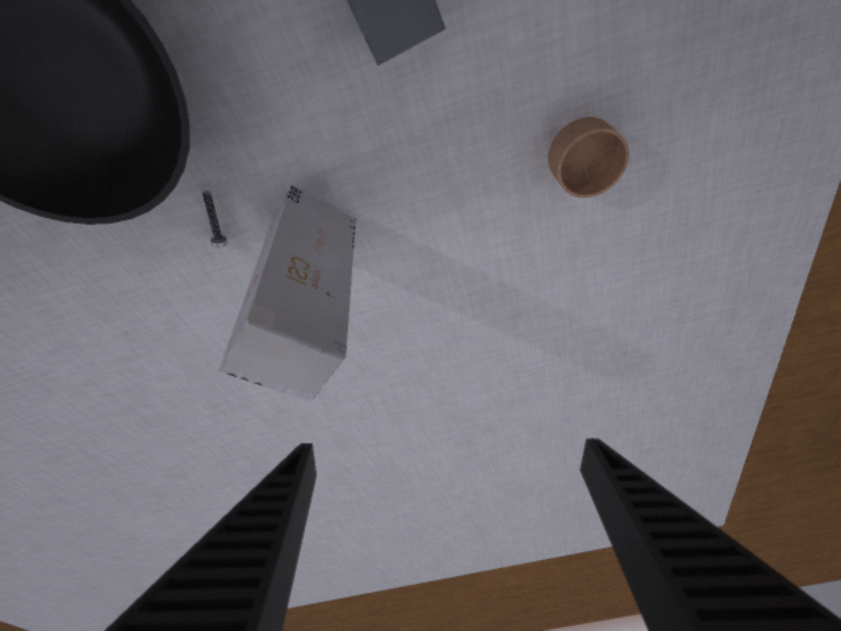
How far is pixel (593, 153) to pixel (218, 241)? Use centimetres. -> 19 cm
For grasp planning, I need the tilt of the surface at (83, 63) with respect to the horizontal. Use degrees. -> 0°
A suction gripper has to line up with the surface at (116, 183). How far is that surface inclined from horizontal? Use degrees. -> 51°
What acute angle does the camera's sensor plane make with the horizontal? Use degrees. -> 41°
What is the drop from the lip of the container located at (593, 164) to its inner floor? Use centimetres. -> 1 cm
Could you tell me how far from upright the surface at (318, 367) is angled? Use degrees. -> 90°
